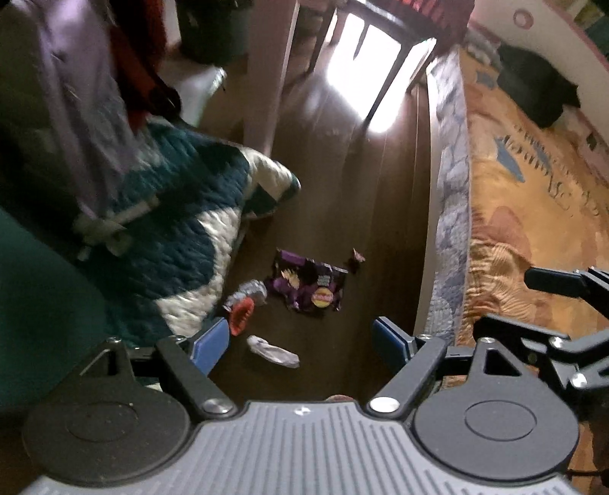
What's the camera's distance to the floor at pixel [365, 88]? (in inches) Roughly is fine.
approx. 45 inches
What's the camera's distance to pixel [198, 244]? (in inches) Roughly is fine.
approx. 16 inches
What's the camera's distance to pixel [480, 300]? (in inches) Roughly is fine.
approx. 18 inches
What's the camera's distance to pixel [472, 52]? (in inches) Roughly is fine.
approx. 30 inches
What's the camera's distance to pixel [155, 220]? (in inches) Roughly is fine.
approx. 16 inches
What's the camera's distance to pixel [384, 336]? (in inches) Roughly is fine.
approx. 5 inches
